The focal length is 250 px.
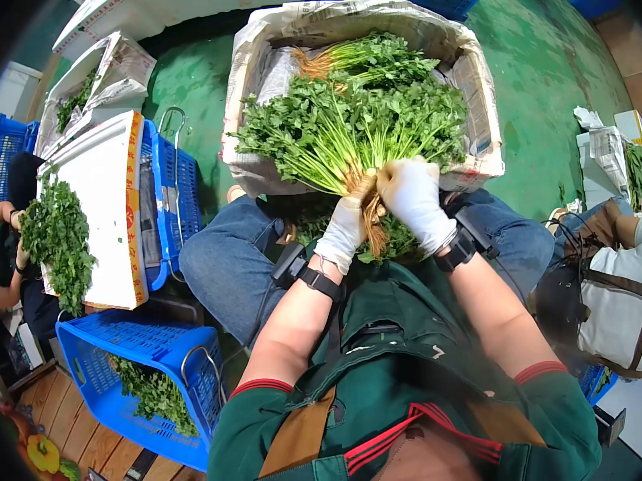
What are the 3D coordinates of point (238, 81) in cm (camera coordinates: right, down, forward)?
(-17.9, -33.6, 42.3)

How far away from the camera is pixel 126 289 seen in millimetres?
413

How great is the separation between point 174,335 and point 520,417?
29.19 inches

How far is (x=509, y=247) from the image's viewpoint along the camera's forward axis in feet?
1.208

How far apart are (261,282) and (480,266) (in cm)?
31.3

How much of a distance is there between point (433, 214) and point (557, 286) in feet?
1.752

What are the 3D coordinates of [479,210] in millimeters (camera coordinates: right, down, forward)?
(383, -78, 507)

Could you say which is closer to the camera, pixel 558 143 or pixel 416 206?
pixel 416 206

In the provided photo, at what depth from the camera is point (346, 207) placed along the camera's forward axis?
36.0cm

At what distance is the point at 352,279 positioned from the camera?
50.8cm

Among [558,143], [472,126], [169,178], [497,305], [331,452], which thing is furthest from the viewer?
[558,143]

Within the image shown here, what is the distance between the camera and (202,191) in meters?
0.777

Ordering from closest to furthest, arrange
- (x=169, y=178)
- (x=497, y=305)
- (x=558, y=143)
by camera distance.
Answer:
(x=497, y=305) < (x=169, y=178) < (x=558, y=143)

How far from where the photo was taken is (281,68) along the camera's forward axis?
0.503 m

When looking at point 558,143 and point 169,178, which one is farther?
point 558,143

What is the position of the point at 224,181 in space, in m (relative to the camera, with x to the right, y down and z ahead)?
(-0.327, -0.200, 0.779)

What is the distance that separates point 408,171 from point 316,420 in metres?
0.293

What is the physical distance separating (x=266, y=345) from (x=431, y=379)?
0.700ft

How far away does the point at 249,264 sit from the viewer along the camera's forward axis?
0.362 metres

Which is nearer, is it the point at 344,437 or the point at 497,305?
the point at 344,437

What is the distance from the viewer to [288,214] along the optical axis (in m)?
0.739

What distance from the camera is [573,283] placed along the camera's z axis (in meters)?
0.368

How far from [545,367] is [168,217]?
691mm
